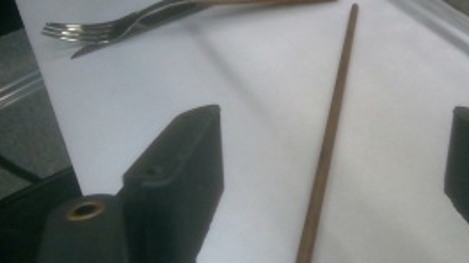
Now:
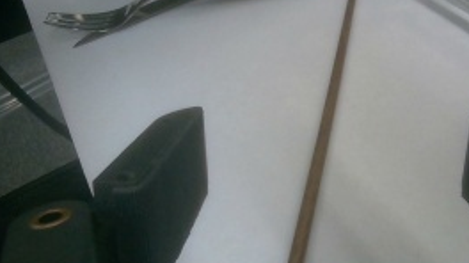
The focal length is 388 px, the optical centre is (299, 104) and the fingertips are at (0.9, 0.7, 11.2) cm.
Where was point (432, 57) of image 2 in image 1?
[433, 80]
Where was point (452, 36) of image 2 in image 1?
[452, 58]
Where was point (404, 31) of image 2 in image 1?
[404, 51]
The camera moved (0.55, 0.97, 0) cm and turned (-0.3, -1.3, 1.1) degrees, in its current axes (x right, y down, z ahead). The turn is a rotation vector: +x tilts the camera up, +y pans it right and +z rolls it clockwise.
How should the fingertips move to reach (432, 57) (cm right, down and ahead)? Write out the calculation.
Match in image 1: (433, 80)
Lens distortion: small
With the camera's turn undone = (433, 80) rotated by (0.3, 1.3, -1.1) degrees = (442, 75)
Parallax in y = 75 - 57 = 18 px
Pixels from centre = 75 - 104 = -29 px
Depth = (focal length * move down - pixels from centre * move ahead) / parallax = (388 * 0.97 - (-29) * 0) / 18 = (376.36 - 0) / 18 = 376.36 / 18 = 20.9 cm
Right of the camera = (x - centre x) * depth / focal length = (432 - 299) * 20.9 / 388 = 7.2 cm
Down from the camera = (y - centre y) * depth / focal length = (57 - 104) * 20.9 / 388 = -2.5 cm
From the fingertips = (right, down, depth) - fingertips = (7.2, -2.5, 20.9) - (0.9, 0.7, 11.2) = (6.3, -3.2, 9.7) cm
Between the fingers? no
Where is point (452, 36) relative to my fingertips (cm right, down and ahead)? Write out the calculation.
Match in image 1: (452, 58)
Lens distortion: small
With the camera's turn undone = (452, 58) rotated by (0.3, 1.3, -1.1) degrees = (461, 52)
Parallax in y = 52 - 36 = 16 px
Pixels from centre = 52 - 104 = -52 px
Depth = (focal length * move down - pixels from centre * move ahead) / parallax = (388 * 0.97 - (-52) * 0) / 16 = (376.36 - 0) / 16 = 376.36 / 16 = 23.5 cm
Right of the camera = (x - centre x) * depth / focal length = (452 - 299) * 23.5 / 388 = 9.3 cm
Down from the camera = (y - centre y) * depth / focal length = (36 - 104) * 23.5 / 388 = -4.1 cm
From the fingertips = (right, down, depth) - fingertips = (9.3, -4.1, 23.5) - (0.9, 0.7, 11.2) = (8.4, -4.8, 12.3) cm
Between the fingers? no
